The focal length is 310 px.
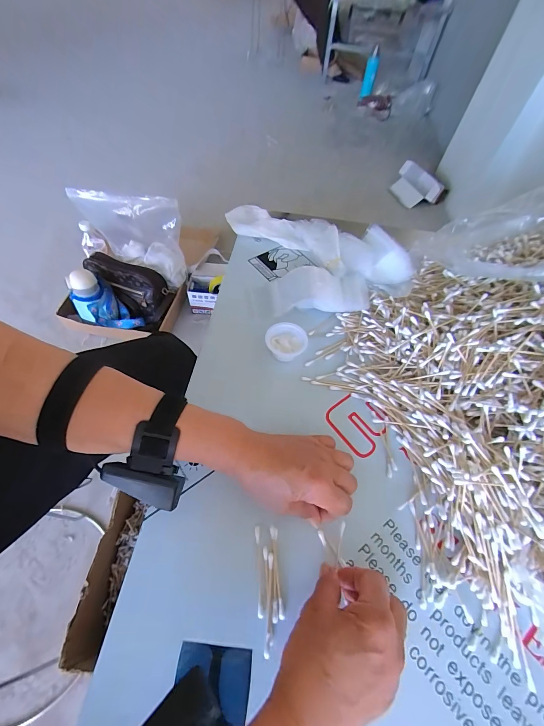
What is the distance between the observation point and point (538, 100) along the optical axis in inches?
41.67

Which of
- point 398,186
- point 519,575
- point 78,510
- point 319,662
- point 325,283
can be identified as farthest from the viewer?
point 398,186

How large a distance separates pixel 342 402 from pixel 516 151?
4.948 ft

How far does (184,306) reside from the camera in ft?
3.418

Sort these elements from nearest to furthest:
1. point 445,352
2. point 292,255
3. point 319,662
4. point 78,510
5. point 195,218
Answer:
point 319,662
point 445,352
point 292,255
point 78,510
point 195,218

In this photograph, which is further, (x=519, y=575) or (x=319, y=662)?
(x=519, y=575)

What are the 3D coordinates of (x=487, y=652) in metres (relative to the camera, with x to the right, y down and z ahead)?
(0.186, 0.250, 0.266)

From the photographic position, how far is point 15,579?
63.7cm

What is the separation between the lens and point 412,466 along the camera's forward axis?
1.146 feet

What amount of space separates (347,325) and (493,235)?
269 millimetres

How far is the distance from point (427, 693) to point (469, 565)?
0.107 metres

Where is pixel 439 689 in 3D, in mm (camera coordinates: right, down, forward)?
(137, 267, 253)

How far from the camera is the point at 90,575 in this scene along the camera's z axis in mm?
520

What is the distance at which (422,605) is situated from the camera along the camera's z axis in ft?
0.920

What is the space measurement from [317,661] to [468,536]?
7.21 inches

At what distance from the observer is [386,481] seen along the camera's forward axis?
13.37 inches

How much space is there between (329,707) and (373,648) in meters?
0.042

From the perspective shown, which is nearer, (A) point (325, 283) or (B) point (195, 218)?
(A) point (325, 283)

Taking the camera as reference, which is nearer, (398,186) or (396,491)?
(396,491)

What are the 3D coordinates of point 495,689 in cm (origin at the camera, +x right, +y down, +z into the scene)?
(18.5, 26.9, 25.5)

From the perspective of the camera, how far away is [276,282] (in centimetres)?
48.7

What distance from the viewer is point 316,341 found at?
17.11 inches

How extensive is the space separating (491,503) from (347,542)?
140 mm
